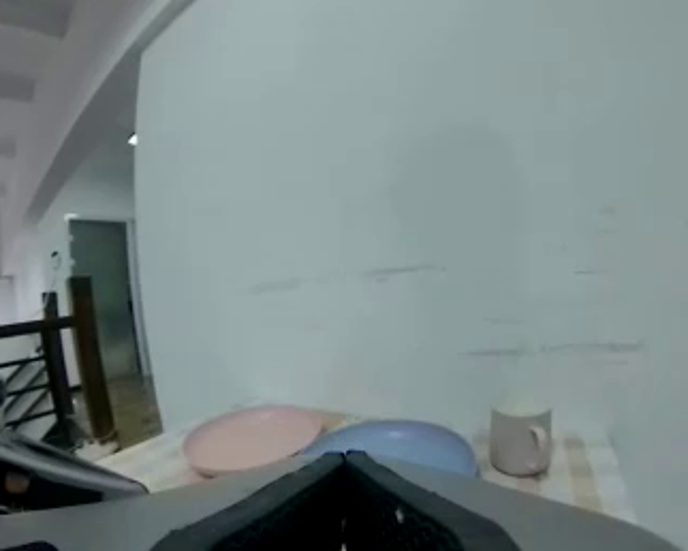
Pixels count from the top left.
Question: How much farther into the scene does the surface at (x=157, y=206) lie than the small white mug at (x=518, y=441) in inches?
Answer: 26.7

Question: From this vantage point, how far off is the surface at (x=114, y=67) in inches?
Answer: 46.5

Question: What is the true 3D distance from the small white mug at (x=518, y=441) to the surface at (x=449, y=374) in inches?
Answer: 7.4

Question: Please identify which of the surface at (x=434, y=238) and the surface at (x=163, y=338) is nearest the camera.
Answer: surface at (x=434, y=238)

